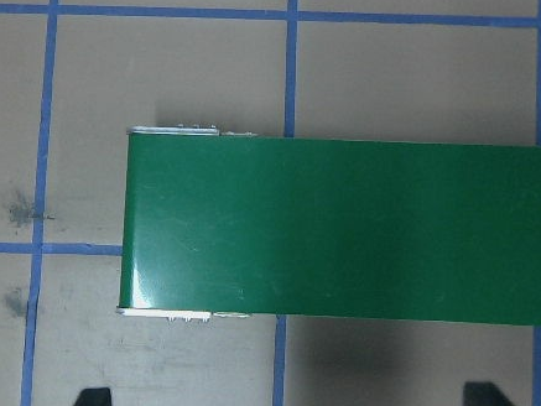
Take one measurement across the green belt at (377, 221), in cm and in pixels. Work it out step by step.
True size: about 14.9 cm
Edges: (375, 318), (380, 142)
Size in the image = sqrt((380 - 375)^2 + (318 - 142)^2) = 176 px
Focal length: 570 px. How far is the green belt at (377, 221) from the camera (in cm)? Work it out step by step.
Depth = focal length * true size / size in the image = 570 * 14.9 / 176 = 48.3 cm
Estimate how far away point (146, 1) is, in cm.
58.3
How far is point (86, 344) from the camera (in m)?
0.558
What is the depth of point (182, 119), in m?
0.572
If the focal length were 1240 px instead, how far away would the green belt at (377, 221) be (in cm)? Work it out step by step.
Depth = focal length * true size / size in the image = 1240 * 14.9 / 176 = 105.0 cm
